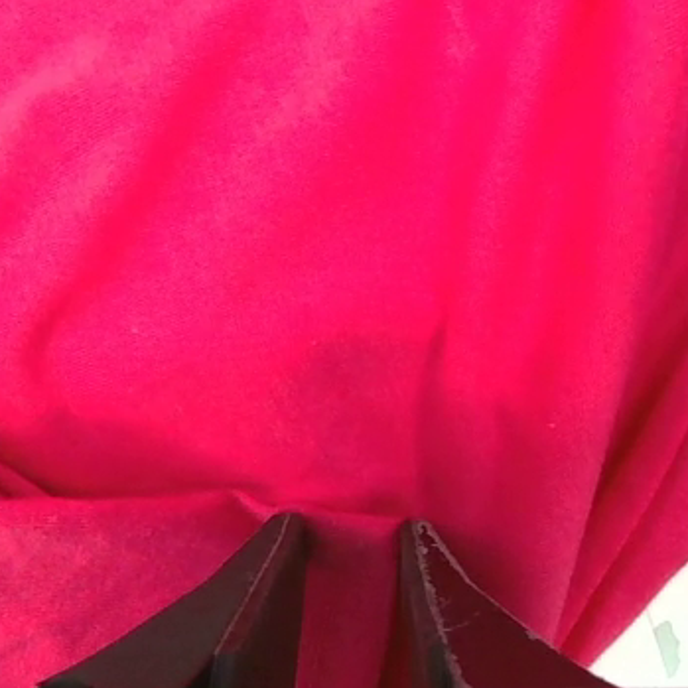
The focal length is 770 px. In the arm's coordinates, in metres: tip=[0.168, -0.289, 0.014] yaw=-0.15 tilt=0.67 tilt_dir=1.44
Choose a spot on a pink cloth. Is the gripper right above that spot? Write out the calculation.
Pink cloth: at (164, 235)
Going straight down, the gripper lands at: (350, 535)
Gap right in the image ~ -0.034 m
Gap up in the image ~ 0.056 m
Image right, in the arm's axes = (cos(yaw), sin(yaw)) = (cos(-0.15), sin(-0.15)) = (0.989, -0.149)
Image up, in the arm's axes = (-sin(yaw), cos(yaw)) = (0.149, 0.989)
Move = gap right * image right + gap up * image up = -0.034 * (0.989, -0.149) + 0.056 * (0.149, 0.989) = (-0.025, 0.060) m
New position = tip + move = (0.168, -0.289) + (-0.025, 0.060) = (0.143, -0.229) m
Distance to move = sqrt((-0.025)**2 + 0.060**2) = 0.065 m
Lined up (within 0.02 m)? 0.065 >= 0.02, so no
